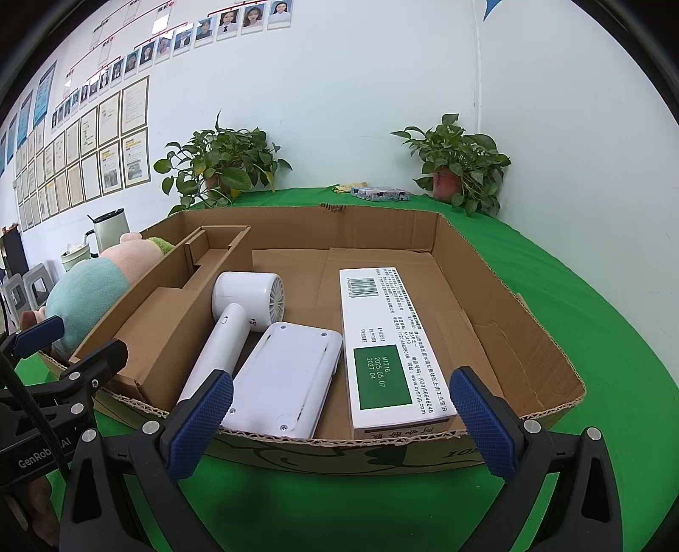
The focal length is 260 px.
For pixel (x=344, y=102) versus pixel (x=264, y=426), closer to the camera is pixel (x=264, y=426).
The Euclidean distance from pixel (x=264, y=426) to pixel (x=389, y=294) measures 16.2 centimeters.
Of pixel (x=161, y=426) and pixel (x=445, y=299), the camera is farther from pixel (x=445, y=299).
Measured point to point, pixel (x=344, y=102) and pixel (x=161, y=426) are 135.2 centimeters apart.
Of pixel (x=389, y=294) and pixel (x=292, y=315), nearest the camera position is pixel (x=389, y=294).
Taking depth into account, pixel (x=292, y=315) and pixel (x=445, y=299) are 19.6 centimeters apart.
